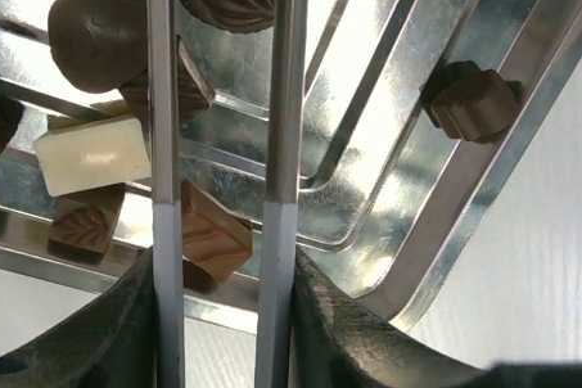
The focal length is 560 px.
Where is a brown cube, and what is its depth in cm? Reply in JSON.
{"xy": [89, 208], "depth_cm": 19.5}
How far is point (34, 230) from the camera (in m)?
0.210
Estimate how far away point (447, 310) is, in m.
0.250
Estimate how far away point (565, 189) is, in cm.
23.0
